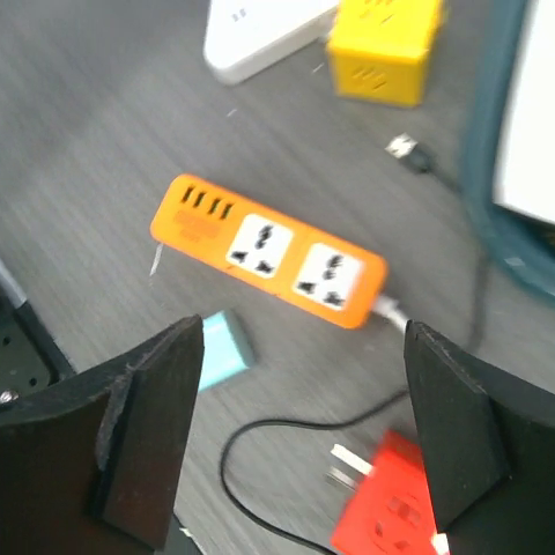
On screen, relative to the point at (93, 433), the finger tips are higher.
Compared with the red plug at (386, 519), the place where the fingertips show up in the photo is higher.
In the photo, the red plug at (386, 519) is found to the right of the gripper.
